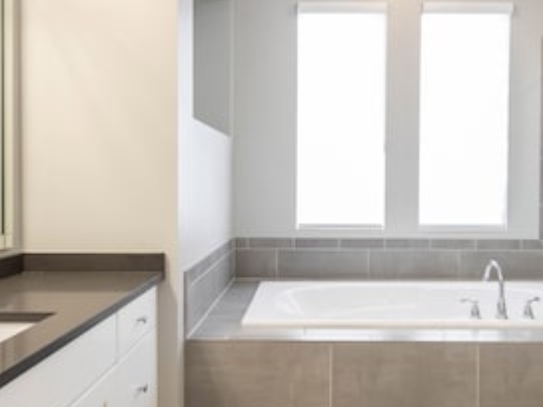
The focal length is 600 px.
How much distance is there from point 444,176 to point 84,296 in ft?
7.94

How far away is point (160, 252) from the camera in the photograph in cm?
228

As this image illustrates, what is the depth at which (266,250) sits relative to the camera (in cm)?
369

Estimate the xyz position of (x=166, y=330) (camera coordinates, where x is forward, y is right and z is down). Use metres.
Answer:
(2.29, -0.38, 0.47)

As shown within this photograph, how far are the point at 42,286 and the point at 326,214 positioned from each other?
77.9 inches

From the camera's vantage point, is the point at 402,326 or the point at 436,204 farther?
the point at 436,204

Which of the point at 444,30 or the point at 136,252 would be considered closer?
the point at 136,252

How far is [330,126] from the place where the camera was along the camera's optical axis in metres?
3.64

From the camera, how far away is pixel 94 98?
228 cm

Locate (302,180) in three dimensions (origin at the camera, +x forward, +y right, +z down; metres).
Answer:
(3.68, 0.20, -0.14)

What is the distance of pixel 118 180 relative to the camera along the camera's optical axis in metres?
2.28

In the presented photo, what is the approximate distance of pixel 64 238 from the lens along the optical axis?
232cm

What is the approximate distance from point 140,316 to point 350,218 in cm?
189

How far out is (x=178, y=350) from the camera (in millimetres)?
2303

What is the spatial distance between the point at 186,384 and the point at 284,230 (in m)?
1.46

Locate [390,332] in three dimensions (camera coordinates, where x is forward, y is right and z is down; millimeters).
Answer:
(2453, 494, 528)

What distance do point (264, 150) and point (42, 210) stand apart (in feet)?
5.29

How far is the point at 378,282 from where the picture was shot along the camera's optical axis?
3492mm

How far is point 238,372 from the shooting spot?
7.76 ft

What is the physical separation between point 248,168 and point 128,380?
1.96 metres

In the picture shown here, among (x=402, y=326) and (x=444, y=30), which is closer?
(x=402, y=326)
